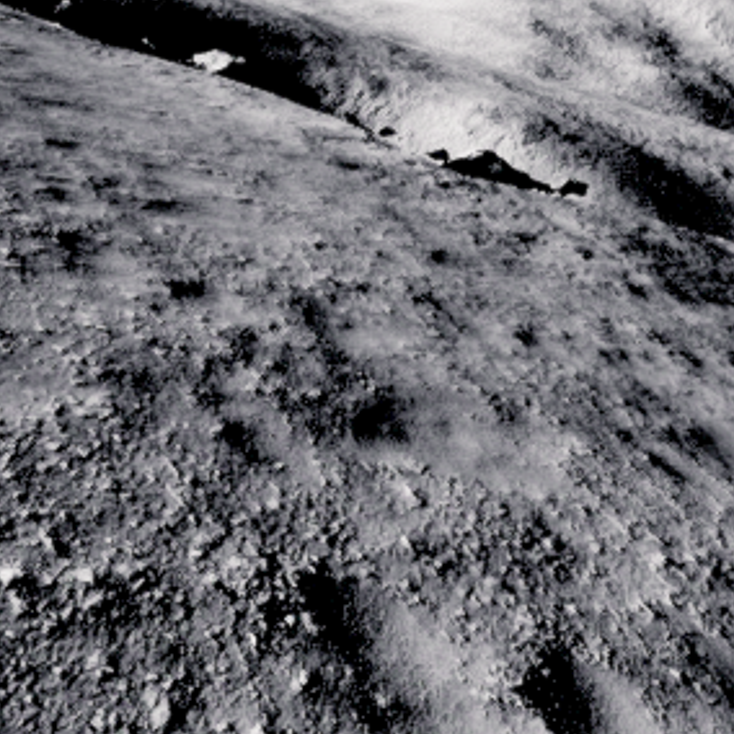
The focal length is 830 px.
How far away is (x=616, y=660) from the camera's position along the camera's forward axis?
4269 mm

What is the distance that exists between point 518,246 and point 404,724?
11.5 m

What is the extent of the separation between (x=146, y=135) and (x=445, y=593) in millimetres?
9229

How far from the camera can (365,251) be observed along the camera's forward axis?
9960mm

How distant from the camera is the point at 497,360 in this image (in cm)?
815

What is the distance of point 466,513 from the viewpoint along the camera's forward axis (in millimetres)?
5045

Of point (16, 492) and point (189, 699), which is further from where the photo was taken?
point (16, 492)

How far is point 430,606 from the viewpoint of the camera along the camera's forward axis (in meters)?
3.98

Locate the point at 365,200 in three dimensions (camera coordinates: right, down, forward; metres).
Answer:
(-0.09, -2.61, 12.97)

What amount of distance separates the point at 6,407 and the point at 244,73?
20.7 metres

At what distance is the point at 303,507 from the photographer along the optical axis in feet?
14.1

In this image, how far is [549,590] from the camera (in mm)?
4612

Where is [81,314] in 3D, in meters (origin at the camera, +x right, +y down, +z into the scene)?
(-1.88, -0.35, 5.18)

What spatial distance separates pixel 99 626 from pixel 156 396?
76.3 inches

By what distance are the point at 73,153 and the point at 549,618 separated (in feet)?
24.4

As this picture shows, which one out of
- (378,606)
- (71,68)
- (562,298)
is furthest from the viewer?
(71,68)

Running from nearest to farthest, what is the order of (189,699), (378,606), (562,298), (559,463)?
(189,699), (378,606), (559,463), (562,298)

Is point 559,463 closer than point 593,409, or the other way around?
point 559,463

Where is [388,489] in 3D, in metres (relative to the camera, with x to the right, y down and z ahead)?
(0.09, 0.70, 4.90)

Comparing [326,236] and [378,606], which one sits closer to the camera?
[378,606]

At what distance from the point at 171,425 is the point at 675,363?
26.5 feet

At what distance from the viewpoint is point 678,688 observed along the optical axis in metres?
4.28

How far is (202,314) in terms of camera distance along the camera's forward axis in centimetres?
620
